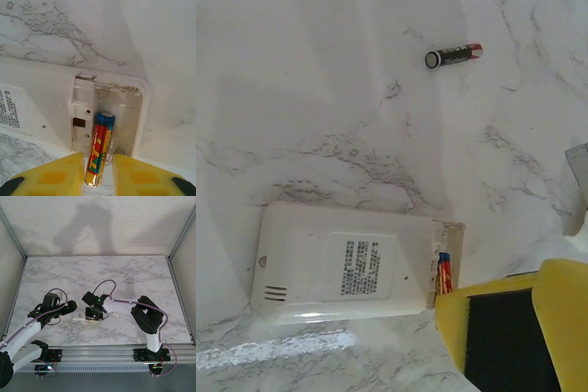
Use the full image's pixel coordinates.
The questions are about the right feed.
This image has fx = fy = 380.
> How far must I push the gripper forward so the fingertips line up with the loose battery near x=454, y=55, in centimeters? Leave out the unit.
16.2
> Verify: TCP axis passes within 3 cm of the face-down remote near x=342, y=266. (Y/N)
N.
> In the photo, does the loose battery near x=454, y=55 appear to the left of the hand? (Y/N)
N.
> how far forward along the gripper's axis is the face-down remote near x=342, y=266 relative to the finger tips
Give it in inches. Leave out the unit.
2.4
